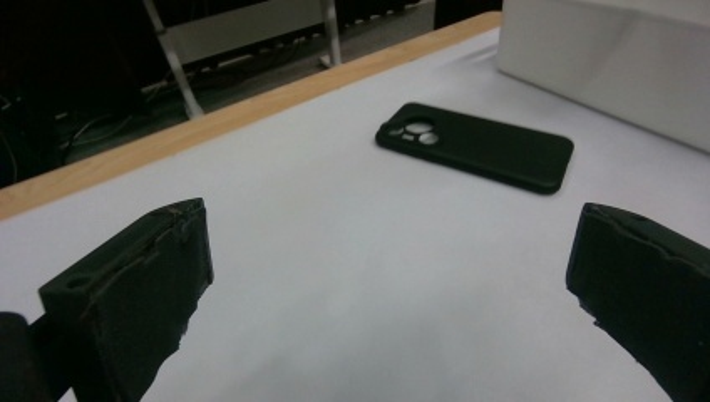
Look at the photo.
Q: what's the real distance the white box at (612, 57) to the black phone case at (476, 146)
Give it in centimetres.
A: 14.7 centimeters
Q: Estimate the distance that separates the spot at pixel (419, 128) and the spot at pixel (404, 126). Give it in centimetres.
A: 1.6 centimeters
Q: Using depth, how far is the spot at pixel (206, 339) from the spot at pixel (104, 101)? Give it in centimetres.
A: 172.5 centimeters
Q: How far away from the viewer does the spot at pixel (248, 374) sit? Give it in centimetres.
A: 20.2 centimeters
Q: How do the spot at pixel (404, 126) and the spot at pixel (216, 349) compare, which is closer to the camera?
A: the spot at pixel (216, 349)
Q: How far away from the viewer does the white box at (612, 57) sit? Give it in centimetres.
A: 32.3 centimeters
